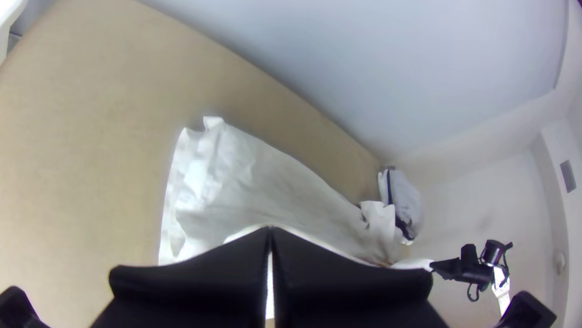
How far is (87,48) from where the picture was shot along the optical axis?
16.5 centimetres

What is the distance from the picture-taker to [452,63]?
0.615m

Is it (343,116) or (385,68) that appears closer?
(385,68)

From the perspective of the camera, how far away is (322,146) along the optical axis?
500mm

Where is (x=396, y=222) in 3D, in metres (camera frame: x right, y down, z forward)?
(0.348, 0.186, 0.694)

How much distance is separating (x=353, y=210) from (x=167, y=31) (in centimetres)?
46.4

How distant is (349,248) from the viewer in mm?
410

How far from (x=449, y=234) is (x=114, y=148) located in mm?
2128

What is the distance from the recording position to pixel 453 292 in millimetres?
1260

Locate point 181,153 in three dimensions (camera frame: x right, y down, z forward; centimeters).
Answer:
(-11.5, -1.2, 22.9)

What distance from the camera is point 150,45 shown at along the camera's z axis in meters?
0.238

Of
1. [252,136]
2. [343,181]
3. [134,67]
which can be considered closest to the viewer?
[134,67]

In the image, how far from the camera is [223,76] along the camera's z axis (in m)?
0.331

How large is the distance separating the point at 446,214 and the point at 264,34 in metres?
1.925

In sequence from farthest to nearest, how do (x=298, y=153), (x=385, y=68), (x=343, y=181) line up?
(x=385, y=68), (x=343, y=181), (x=298, y=153)

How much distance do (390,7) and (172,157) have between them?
1.970 feet

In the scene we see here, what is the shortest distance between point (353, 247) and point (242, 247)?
40.2 centimetres

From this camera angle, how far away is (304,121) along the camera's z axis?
47.6 cm

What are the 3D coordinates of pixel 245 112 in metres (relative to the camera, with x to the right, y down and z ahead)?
(-0.067, -0.078, 0.342)

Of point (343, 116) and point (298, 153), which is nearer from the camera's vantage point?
point (298, 153)

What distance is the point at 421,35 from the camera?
53.3 cm

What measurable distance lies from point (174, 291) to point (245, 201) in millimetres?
231

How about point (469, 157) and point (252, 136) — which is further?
point (469, 157)
